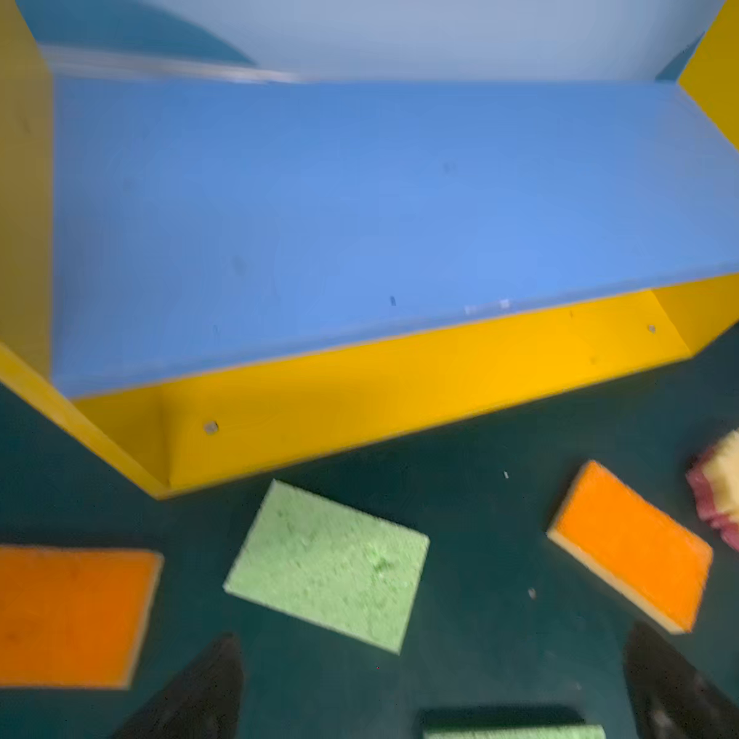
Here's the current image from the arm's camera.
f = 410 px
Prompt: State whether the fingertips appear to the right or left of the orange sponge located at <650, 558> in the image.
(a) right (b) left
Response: (b)

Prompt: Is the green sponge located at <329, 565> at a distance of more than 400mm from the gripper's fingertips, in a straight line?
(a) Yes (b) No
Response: (b)

